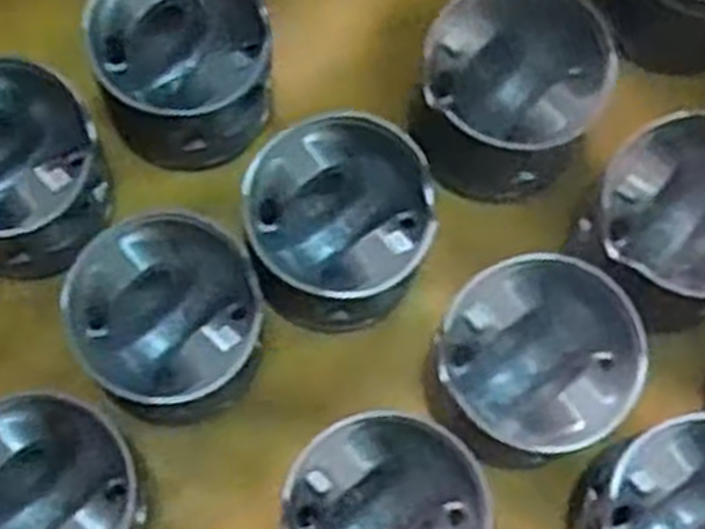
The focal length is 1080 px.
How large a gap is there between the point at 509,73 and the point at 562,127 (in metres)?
0.067

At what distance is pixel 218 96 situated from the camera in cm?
52.6

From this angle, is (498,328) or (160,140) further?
(160,140)

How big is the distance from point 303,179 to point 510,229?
0.124 metres

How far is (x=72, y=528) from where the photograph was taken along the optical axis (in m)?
0.465

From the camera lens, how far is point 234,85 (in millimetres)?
527

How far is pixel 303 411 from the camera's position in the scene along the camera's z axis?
546mm

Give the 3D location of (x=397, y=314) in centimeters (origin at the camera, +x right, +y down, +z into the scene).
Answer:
(2.3, 2.6, 56.4)

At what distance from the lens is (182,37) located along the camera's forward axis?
0.561 m

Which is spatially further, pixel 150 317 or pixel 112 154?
pixel 112 154

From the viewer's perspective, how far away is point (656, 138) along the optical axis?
551 millimetres

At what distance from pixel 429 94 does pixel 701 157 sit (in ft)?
0.462

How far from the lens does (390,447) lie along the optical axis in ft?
1.710

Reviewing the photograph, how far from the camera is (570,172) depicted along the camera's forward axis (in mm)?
576

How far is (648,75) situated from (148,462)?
0.337m

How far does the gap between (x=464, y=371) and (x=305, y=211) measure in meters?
0.112

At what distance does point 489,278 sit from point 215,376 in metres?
0.132

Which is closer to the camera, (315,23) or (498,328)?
(498,328)

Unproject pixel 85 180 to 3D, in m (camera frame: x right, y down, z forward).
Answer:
(-0.126, -0.040, 0.509)

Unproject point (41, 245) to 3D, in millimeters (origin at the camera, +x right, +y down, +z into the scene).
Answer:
(-153, -9, 527)

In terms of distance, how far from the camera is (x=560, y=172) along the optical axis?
57.8cm
